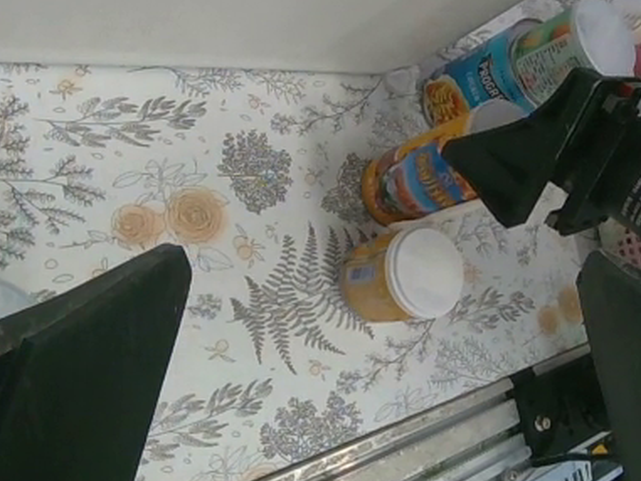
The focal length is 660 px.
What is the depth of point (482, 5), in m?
0.466
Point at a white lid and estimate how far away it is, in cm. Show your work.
Location: (424, 261)
Opposite edges: (424, 227), (424, 318)
Apparent size = 318 - 227 = 91 px
Real size ≈ 6.4 cm
Depth = focal length × real size / apparent size = 660 × 6.4 / 91 = 46.4 cm
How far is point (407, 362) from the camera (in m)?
0.522
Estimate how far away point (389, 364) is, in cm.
51.2
